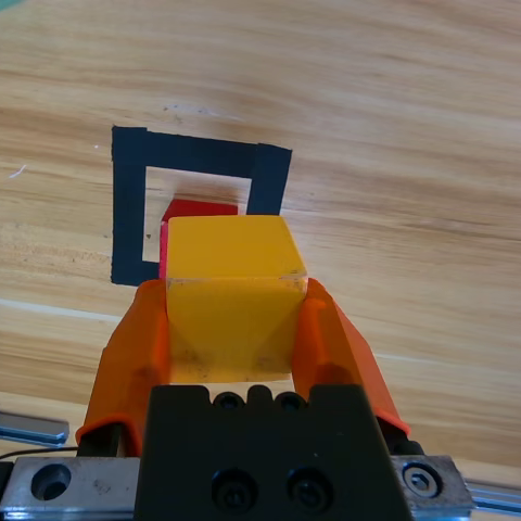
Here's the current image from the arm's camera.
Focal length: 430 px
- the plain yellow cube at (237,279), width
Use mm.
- 41 mm.
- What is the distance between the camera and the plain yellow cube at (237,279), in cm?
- 12.2 cm.
